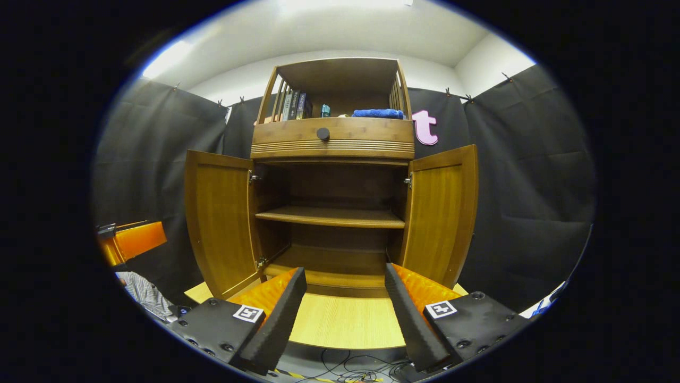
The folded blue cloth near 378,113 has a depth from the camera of 53.1 centimeters.
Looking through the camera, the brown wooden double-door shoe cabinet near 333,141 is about 52.1 centimeters away.
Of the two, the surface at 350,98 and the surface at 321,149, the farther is the surface at 350,98.
